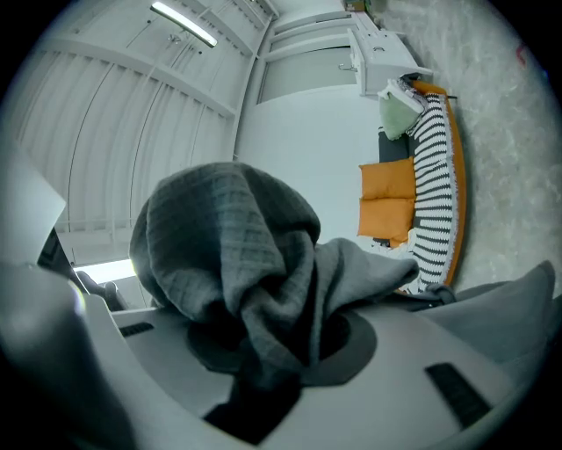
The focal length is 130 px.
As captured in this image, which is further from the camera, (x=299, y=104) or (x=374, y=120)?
(x=299, y=104)

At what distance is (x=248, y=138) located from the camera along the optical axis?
1506 mm

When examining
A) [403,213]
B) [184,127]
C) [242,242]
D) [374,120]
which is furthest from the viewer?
[184,127]

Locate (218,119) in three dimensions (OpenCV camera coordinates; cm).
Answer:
(-91.5, -145.9, 147.7)

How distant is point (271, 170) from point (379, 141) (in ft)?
3.52

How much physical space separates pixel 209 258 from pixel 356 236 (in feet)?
3.93

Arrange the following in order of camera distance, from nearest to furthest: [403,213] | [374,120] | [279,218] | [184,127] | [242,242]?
[242,242], [279,218], [403,213], [374,120], [184,127]

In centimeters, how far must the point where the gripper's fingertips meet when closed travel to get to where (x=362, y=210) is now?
109.5

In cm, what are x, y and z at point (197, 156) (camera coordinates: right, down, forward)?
(-104.9, -81.2, 135.3)

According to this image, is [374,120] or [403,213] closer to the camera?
[403,213]

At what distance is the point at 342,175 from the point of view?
1.06 metres

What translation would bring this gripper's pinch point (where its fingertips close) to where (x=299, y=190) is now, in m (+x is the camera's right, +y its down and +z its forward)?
(0.171, -0.367, 1.159)

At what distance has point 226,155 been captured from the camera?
1.52 m

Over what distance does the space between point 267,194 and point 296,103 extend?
5.548 feet

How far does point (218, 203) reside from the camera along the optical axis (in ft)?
0.22

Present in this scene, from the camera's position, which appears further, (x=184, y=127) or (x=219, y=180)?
(x=184, y=127)

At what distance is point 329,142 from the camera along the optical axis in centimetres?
107.2

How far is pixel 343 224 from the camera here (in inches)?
43.38

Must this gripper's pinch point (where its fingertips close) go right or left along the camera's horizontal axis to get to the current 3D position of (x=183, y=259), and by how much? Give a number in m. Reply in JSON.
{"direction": "left", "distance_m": 0.053}

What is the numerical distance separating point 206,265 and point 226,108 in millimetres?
2158

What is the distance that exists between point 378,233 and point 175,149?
2127mm

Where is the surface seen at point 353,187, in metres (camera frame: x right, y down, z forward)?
(0.596, -0.295, 1.028)

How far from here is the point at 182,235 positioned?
0.07 meters

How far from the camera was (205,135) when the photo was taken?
54.82 inches

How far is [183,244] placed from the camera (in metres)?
0.07

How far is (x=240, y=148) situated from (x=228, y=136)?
229mm

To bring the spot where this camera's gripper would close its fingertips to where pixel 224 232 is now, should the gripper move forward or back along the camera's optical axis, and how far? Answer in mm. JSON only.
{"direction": "back", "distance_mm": 39}
